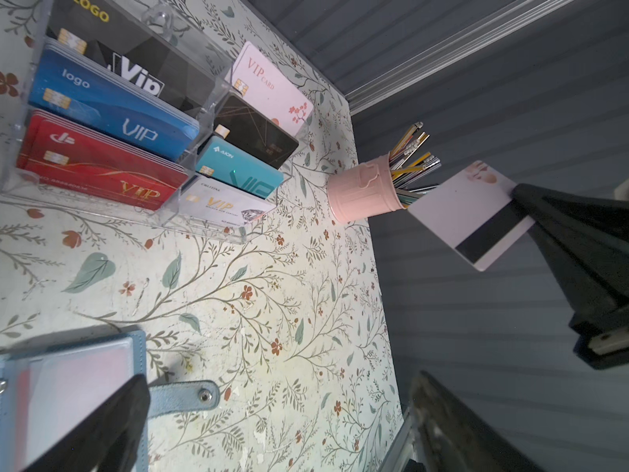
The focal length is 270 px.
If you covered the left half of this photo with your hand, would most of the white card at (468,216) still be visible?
yes
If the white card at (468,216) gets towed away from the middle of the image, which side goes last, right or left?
left
